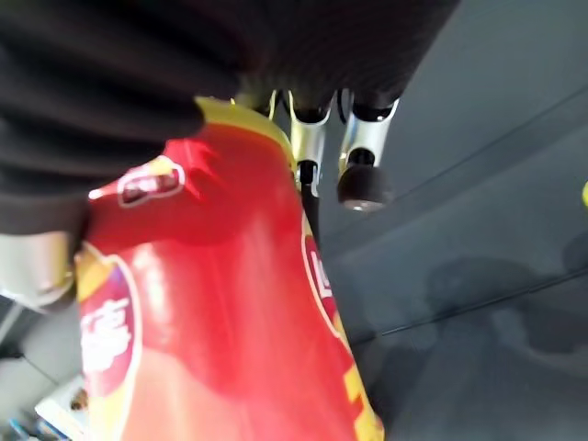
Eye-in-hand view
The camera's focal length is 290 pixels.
Work out which of the point at (537, 224) and the point at (190, 103) is closer to the camera.
The point at (190, 103) sits closer.

What's the camera's distance to the point at (550, 46) in inches?
12.2 inches.

How far away does the point at (338, 71) sit from the point where this was shot in inches?
About 2.8 inches from the camera.

